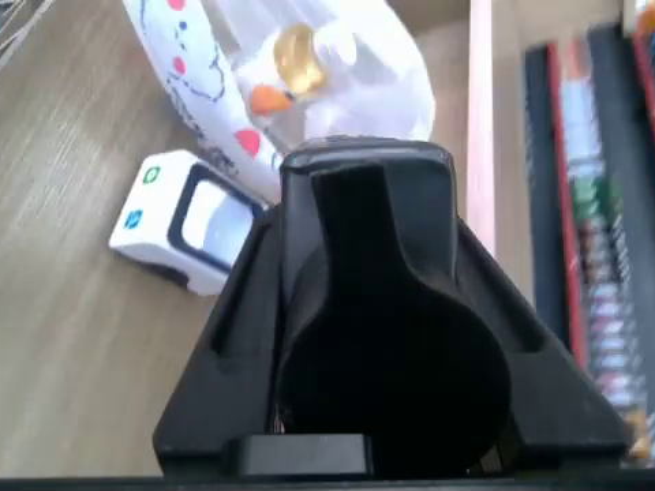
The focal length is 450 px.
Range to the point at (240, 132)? 0.382 metres.
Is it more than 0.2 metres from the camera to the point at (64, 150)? Yes.
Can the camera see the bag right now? Yes.
